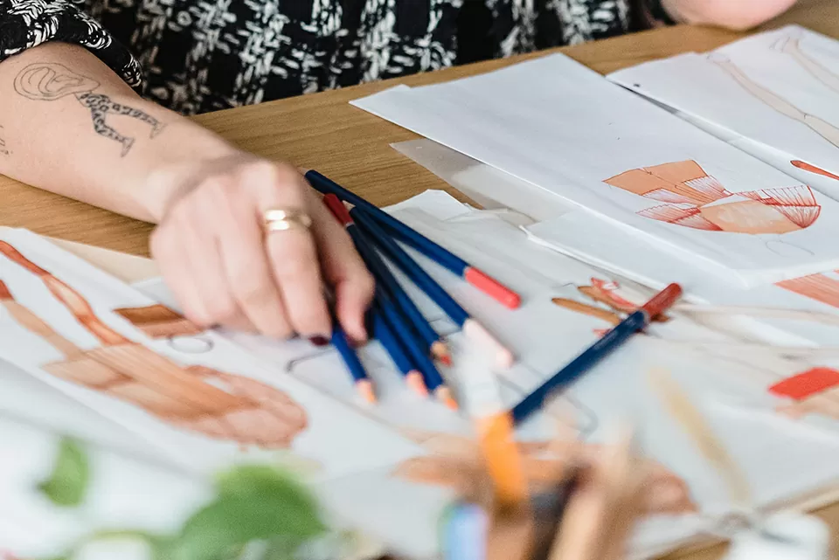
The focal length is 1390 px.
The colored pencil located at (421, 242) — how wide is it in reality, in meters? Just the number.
0.008

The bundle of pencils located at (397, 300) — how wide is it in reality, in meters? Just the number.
0.083

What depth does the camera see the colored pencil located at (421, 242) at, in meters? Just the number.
0.783

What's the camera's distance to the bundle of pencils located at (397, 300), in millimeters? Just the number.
732

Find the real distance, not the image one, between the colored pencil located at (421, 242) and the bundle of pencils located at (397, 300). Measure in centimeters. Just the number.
6.1

